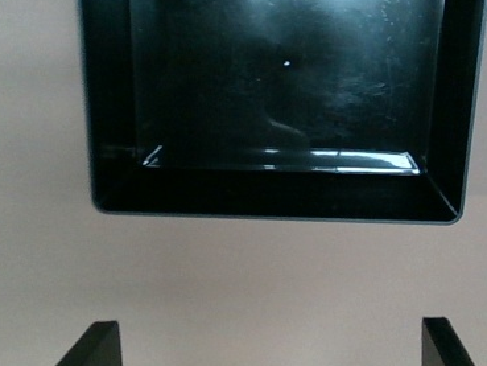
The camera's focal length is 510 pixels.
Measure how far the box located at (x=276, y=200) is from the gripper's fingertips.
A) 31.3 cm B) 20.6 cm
A
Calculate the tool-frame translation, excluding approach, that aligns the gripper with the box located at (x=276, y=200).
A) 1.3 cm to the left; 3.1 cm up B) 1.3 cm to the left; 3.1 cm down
B
